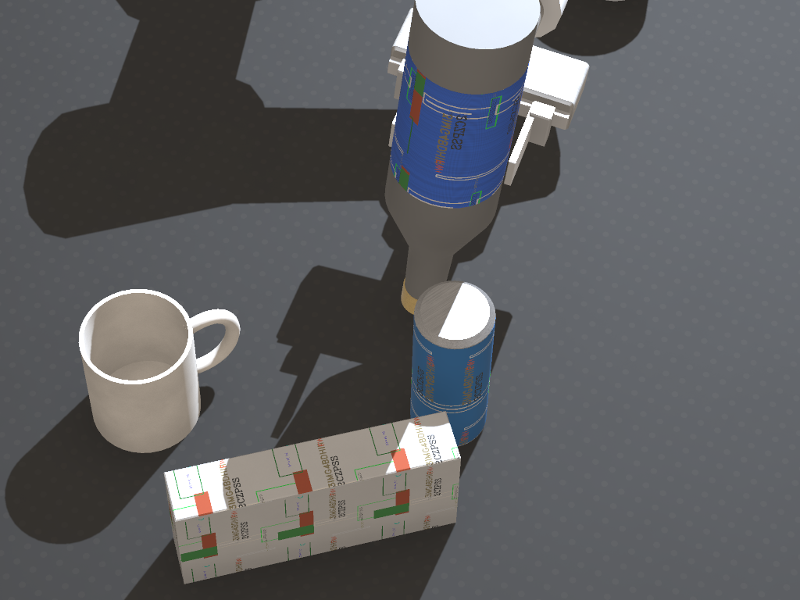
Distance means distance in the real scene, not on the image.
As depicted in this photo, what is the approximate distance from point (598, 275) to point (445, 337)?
22.8cm

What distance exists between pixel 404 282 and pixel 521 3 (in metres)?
0.29

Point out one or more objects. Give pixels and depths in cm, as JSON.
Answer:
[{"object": "bottle", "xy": [455, 126], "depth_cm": 135.7}, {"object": "can", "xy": [453, 356], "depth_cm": 141.7}]

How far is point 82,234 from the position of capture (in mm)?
1615

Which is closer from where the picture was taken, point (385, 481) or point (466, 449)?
point (385, 481)

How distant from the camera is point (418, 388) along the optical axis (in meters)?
1.47

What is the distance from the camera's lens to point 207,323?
4.864 feet

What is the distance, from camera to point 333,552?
57.94 inches

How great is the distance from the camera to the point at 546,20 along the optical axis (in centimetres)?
154.1

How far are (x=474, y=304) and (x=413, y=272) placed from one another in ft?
0.35

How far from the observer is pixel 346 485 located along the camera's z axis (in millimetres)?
1403

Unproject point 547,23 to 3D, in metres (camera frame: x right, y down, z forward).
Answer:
(0.104, -0.194, 1.543)

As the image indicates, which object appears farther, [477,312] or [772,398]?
[772,398]

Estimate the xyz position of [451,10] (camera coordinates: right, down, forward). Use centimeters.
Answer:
(3.1, -17.4, 131.7)

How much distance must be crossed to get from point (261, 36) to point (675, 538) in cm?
53.1

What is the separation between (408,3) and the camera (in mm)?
1746

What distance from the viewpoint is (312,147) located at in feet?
5.46

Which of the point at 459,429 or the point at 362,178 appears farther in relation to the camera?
the point at 362,178
